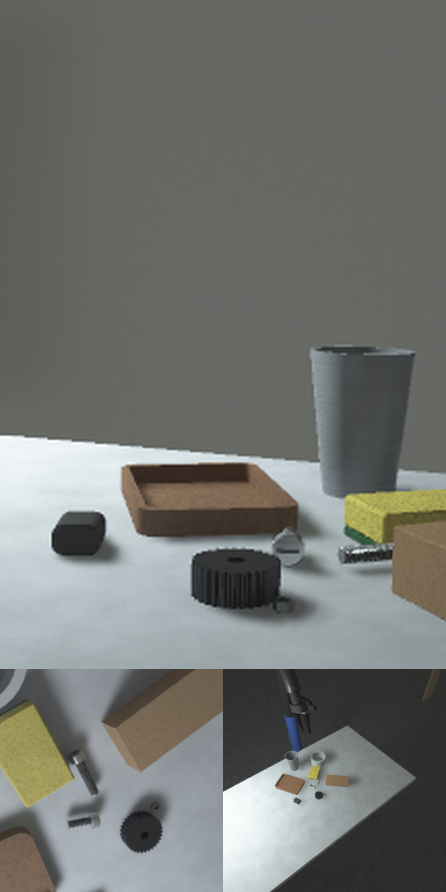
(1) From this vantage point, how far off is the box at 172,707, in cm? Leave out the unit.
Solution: 38.4
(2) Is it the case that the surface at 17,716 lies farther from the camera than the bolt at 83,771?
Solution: no
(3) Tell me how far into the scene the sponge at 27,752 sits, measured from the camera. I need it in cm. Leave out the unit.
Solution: 35.3
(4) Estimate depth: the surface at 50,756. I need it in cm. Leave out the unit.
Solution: 36.2
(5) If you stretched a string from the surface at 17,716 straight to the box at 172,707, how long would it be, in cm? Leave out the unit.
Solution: 15.0
